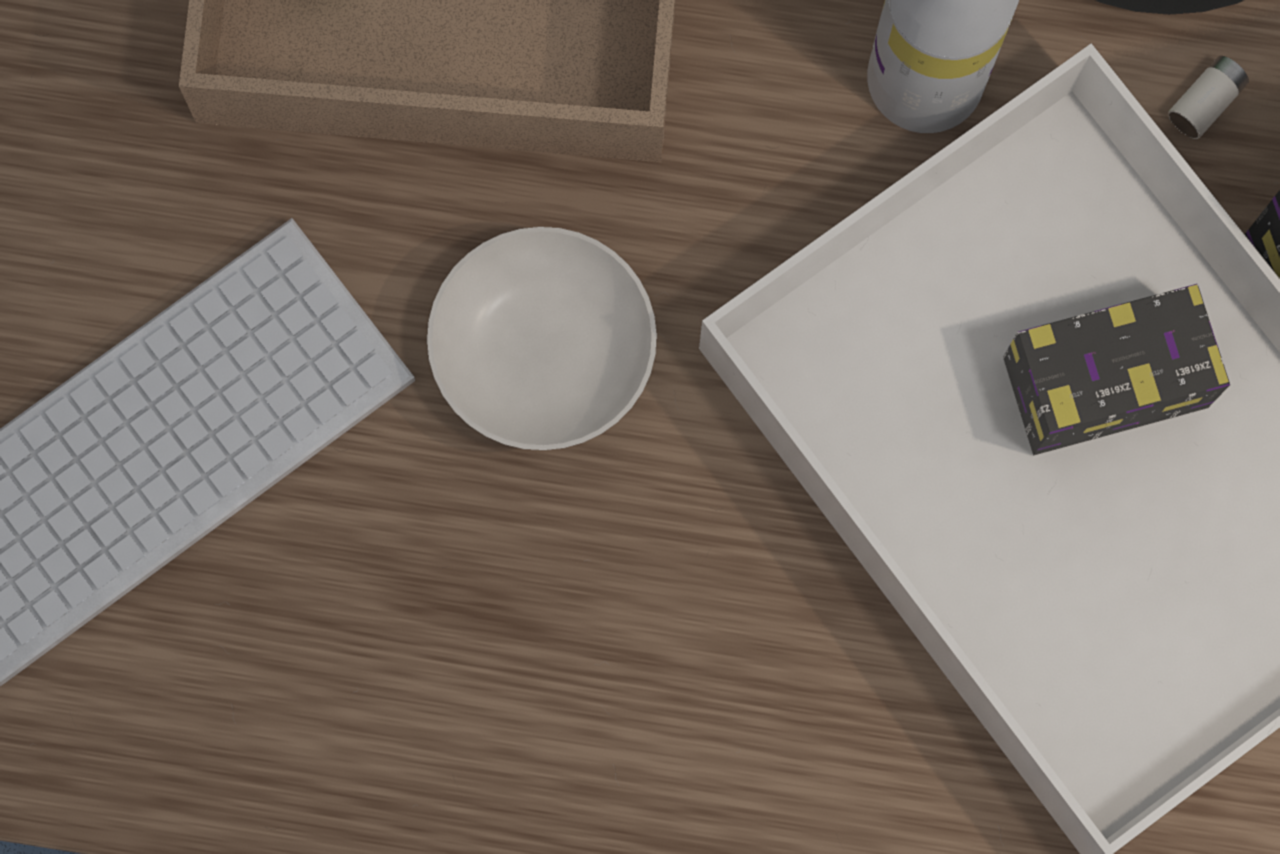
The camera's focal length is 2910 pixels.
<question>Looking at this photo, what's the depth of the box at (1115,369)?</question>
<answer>About 5.8 feet</answer>
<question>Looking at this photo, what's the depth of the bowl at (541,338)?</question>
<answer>About 6.0 feet</answer>
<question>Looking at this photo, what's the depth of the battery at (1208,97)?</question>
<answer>About 6.1 feet</answer>
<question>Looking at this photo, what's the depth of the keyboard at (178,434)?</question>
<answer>About 5.9 feet</answer>
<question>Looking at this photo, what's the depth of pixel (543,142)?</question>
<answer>About 6.1 feet</answer>
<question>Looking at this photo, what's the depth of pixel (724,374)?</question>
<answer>About 6.0 feet</answer>
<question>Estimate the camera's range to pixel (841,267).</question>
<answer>About 6.1 feet</answer>
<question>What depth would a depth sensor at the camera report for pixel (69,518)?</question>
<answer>About 5.9 feet</answer>
